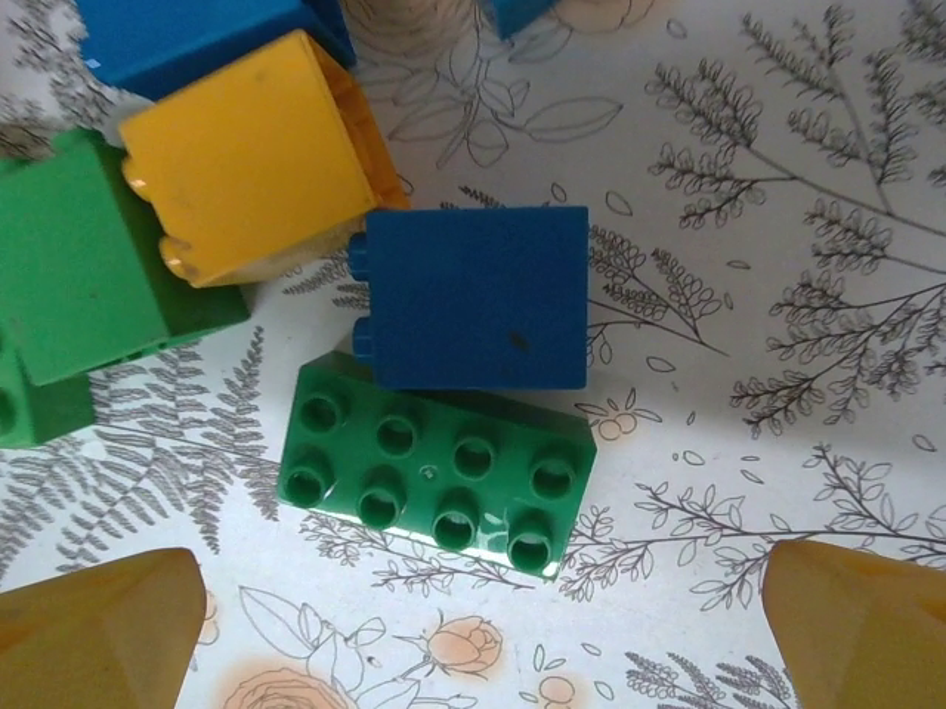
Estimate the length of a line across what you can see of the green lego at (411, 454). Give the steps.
Physical span: about 6.2 cm
Endpoints: (290, 418), (580, 504)
Apparent span = sqrt((580 - 290)^2 + (504 - 418)^2) = 302 px
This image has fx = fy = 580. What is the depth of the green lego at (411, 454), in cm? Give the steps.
Distance = focal length * physical span / apparent span = 580 * 6.2 / 302 = 11.9 cm
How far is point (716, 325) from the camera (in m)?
0.128
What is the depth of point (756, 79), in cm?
11.9
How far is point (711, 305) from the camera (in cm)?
12.7
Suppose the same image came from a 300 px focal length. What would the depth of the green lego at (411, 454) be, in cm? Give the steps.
Distance = focal length * physical span / apparent span = 300 * 6.2 / 302 = 6.2 cm
